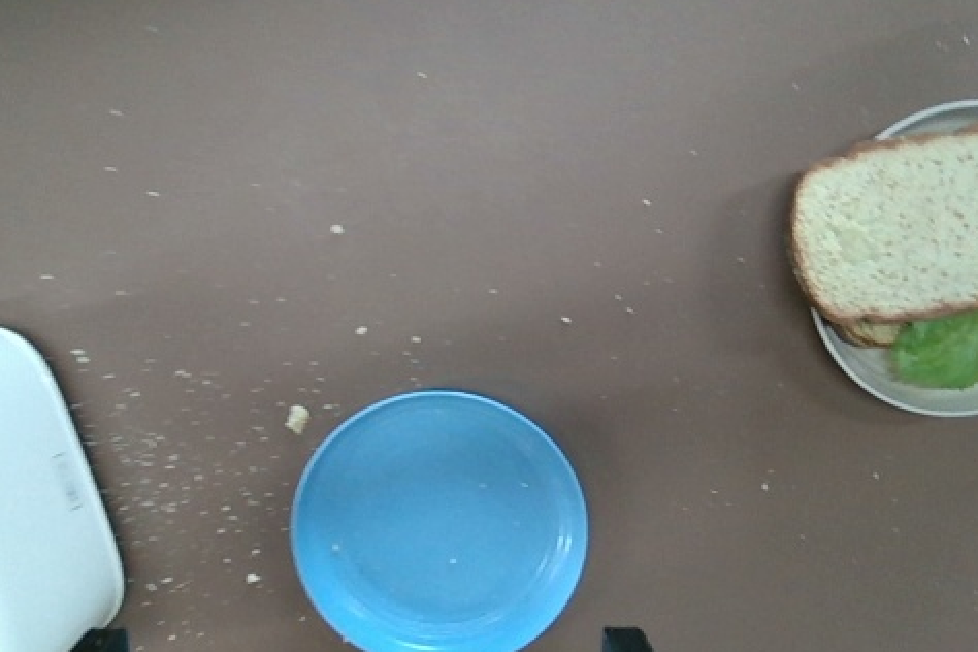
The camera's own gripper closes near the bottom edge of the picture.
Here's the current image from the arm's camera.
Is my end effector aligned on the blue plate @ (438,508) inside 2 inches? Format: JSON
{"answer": false}
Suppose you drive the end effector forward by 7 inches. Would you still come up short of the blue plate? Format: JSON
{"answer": true}
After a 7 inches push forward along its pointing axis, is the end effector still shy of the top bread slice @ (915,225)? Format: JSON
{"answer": true}
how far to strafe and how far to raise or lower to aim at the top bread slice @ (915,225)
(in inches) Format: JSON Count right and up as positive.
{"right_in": 11.9, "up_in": 4.1}
